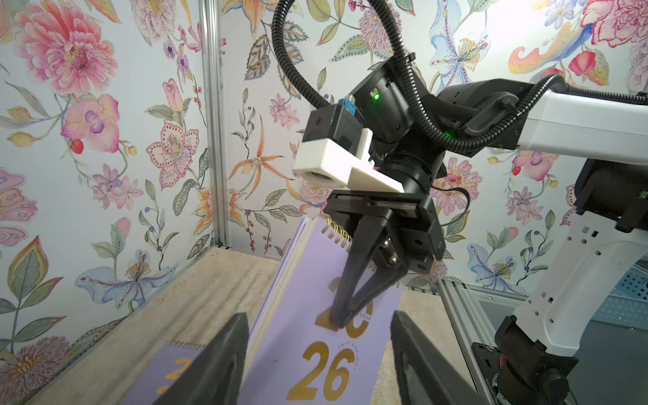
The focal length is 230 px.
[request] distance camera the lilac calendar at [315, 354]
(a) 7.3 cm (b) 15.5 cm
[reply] b
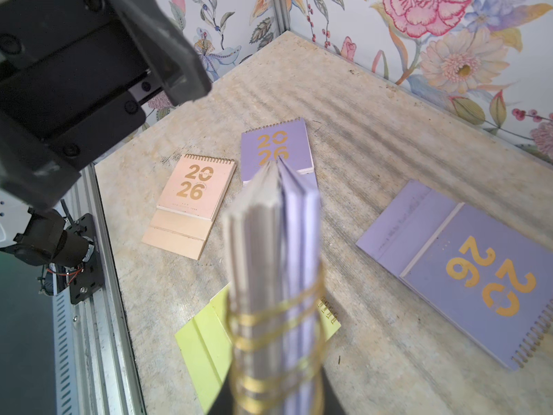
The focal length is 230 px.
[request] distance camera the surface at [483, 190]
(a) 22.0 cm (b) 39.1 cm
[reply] b
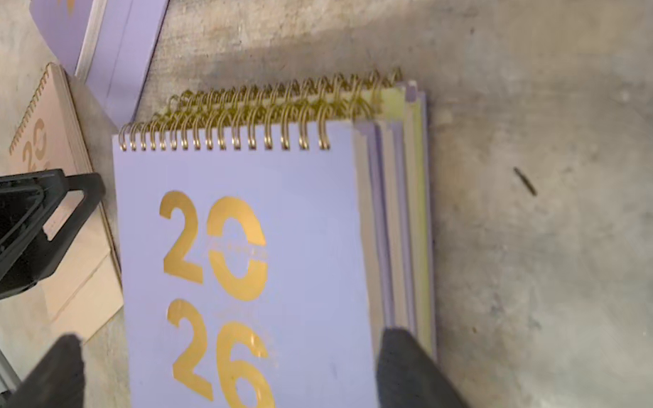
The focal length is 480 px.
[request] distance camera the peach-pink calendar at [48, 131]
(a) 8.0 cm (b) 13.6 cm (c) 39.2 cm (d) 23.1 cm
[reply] c
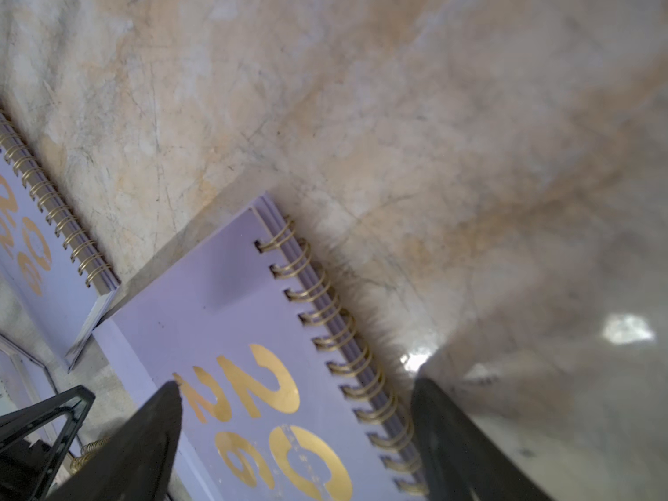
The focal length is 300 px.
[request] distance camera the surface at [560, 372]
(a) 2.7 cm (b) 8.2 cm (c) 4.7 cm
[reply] b
